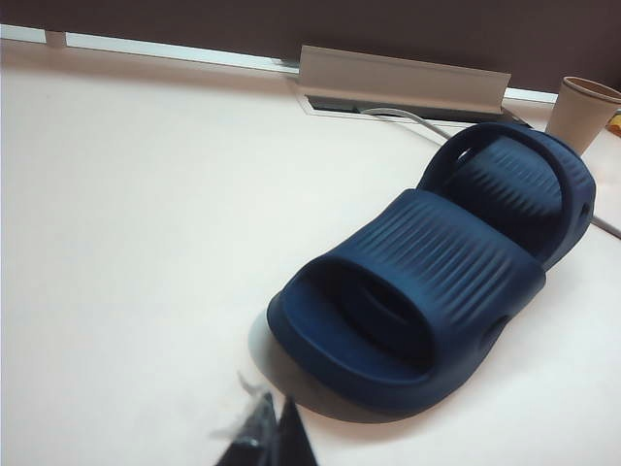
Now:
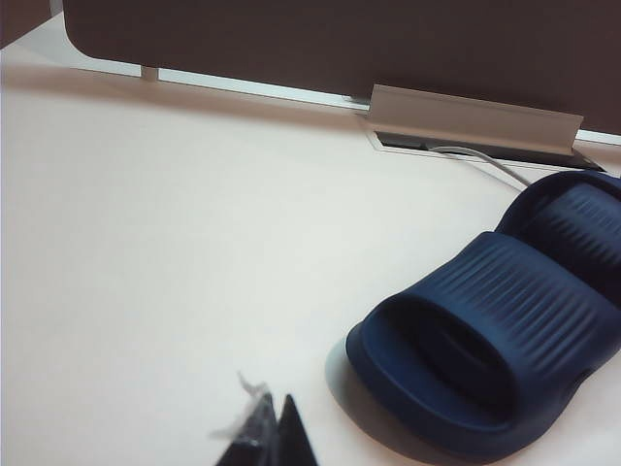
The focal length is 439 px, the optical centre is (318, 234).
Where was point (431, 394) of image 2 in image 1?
[352, 353]
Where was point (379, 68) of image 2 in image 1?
[307, 28]
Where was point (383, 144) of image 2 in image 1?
[315, 108]
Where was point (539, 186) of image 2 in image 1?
[459, 140]
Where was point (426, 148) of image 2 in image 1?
[358, 110]
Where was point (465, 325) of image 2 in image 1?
[384, 282]
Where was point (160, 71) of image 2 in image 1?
[68, 36]
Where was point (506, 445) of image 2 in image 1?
[427, 395]
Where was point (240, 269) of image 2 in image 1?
[157, 243]
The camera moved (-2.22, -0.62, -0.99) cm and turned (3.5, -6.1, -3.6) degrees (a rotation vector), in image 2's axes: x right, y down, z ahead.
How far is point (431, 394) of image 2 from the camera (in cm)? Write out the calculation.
Match in image 1: (352, 353)
Lens distortion: small
Corrected for the turn = (352, 353) rotated by (-3.5, 6.1, 3.6) degrees = (392, 388)
Shift in x = 392 - 431 = -39 px
Pixels from centre = 392 - 318 = 74 px
Depth = (focal length * move right - pixels from centre * move ahead) / shift = (439 * (-2.22) - 74 * (-0.99)) / (-39) = (-974.58 - (-73.26)) / (-39) = -901.32 / (-39) = 23.1 cm
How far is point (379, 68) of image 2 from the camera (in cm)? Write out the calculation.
Match in image 1: (307, 28)
Lens distortion: small
Corrected for the turn = (307, 28) rotated by (-3.5, 6.1, 3.6) degrees = (365, 60)
Shift in x = 365 - 379 = -14 px
Pixels from centre = 365 - 318 = 47 px
Depth = (focal length * move right - pixels from centre * move ahead) / shift = (439 * (-2.22) - 47 * (-0.99)) / (-14) = (-974.58 - (-46.53)) / (-14) = -928.05 / (-14) = 66.3 cm
